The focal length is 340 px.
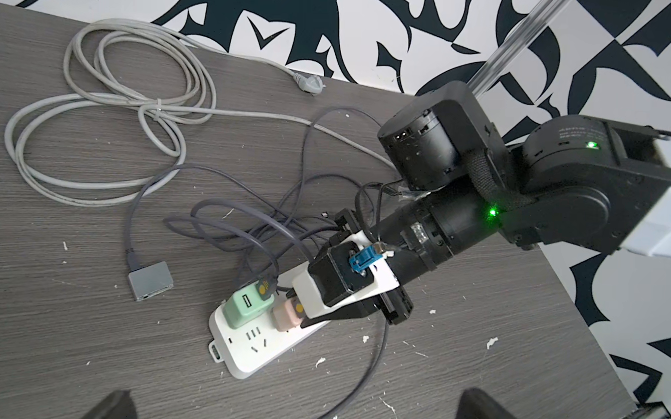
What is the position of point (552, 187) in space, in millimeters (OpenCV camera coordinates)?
(136, -12, 237)

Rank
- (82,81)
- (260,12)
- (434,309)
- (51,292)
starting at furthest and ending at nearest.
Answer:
(260,12)
(434,309)
(82,81)
(51,292)

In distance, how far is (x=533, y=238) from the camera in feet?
0.834

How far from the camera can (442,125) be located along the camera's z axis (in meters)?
0.253

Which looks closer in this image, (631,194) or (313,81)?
(631,194)

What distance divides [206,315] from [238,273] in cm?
6.2

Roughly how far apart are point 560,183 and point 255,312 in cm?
25.8

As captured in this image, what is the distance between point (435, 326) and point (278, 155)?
1.130 feet

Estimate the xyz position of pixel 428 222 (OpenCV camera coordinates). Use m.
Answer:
(0.074, 0.010, 0.289)

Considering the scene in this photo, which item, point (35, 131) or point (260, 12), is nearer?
point (35, 131)

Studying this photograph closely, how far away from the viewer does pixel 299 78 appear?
0.655 meters

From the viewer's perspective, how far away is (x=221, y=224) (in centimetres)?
41.9

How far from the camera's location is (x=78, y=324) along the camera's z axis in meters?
0.288

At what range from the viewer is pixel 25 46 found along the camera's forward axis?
16.06 inches

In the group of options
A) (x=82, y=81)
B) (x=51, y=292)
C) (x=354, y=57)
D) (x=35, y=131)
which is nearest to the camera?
(x=51, y=292)

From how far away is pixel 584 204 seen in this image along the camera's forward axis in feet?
0.752

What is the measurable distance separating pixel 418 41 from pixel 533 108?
31.7 centimetres

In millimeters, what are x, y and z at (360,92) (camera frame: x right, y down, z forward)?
(50, -244, 781)

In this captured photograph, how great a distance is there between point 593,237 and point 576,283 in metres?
0.679

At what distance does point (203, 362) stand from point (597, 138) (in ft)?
1.206

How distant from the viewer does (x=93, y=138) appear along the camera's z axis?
0.391 m

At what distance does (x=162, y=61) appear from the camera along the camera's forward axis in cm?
52.3

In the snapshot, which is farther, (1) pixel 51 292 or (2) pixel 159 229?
(2) pixel 159 229
